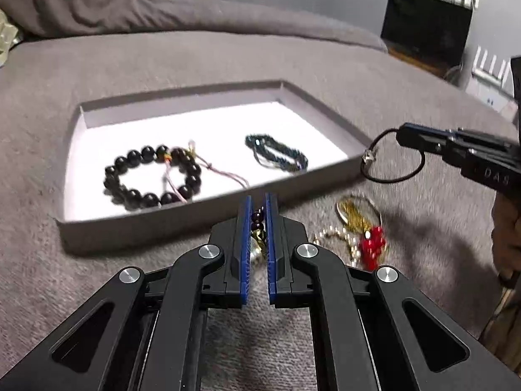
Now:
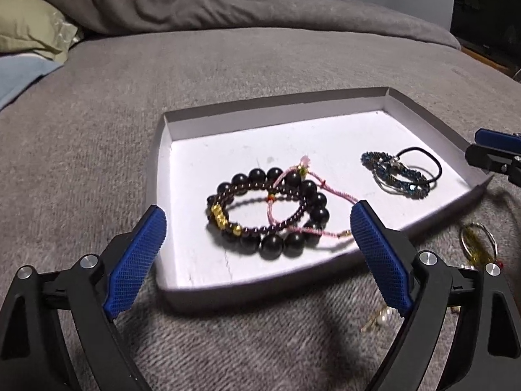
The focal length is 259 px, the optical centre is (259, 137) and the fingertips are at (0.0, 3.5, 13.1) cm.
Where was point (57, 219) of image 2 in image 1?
out of view
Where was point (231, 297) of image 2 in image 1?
[114, 237]
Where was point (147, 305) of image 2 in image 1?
[53, 246]
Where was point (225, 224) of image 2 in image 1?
[115, 186]
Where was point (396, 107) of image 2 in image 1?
[290, 98]
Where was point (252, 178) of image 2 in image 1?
[143, 154]
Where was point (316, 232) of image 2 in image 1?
[187, 193]
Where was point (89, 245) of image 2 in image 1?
[17, 210]
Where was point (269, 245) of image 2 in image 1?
[147, 202]
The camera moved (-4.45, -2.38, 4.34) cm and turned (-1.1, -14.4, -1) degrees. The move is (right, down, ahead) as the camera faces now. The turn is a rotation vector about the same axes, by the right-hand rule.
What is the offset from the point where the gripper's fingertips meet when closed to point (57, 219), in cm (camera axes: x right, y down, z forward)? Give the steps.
Same point in image 1: out of view, so can't triangulate
Depth by eye ≈ 16.0 cm
Right of the camera ≈ -17.0 cm
Down from the camera ≈ 6.9 cm
Offset = (right, down, depth) - fingertips = (-17.0, 6.9, 16.0) - (0.0, 3.5, 13.1) = (-17.0, 3.4, 2.9) cm
Would closing now pinch that exact spot? no
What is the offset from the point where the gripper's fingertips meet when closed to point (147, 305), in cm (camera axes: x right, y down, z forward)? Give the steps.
Same point in image 1: (53, 246)
Lens distortion: too large to triangulate
Depth by eye ≈ 11.3 cm
Right of the camera ≈ -6.3 cm
Down from the camera ≈ 9.5 cm
Offset = (right, down, depth) - fingertips = (-6.3, 9.5, 11.3) - (0.0, 3.5, 13.1) = (-6.3, 6.0, -1.8) cm
Would closing now pinch that exact spot? no
